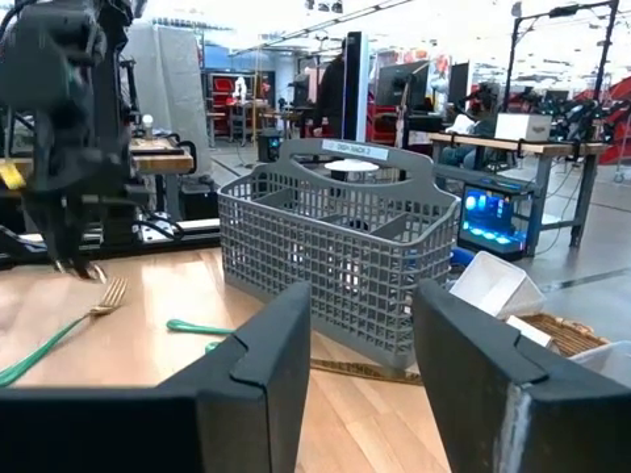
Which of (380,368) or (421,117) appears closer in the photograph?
(380,368)

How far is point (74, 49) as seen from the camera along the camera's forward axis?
422 mm

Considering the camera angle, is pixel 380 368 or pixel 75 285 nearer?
pixel 380 368

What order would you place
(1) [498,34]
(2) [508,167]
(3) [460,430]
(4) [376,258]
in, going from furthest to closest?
(1) [498,34] > (2) [508,167] > (4) [376,258] > (3) [460,430]

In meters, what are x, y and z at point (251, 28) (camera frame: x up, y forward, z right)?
(2.395, 4.874, -0.729)

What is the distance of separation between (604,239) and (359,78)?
2.682 metres

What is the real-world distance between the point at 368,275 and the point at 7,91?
0.357m

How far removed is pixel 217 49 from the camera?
15.905ft

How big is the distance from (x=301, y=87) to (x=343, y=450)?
503.0 cm

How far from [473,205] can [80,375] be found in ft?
11.035

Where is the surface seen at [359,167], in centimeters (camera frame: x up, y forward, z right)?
(8.6, 53.3, 5.6)

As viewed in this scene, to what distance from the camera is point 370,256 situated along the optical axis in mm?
406

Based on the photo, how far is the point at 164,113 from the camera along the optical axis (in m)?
3.260

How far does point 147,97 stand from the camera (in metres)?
3.204

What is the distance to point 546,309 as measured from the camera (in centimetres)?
242.1

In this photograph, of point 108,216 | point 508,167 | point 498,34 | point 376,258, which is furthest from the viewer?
point 498,34

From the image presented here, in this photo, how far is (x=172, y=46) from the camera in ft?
10.589

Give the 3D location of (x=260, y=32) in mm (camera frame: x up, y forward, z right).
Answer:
(2368, 4913, -628)

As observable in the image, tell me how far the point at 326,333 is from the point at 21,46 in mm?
395

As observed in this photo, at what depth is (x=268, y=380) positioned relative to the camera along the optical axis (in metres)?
0.062

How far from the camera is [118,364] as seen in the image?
417 millimetres

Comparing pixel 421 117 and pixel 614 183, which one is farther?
pixel 614 183

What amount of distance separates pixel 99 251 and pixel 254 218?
0.323 metres
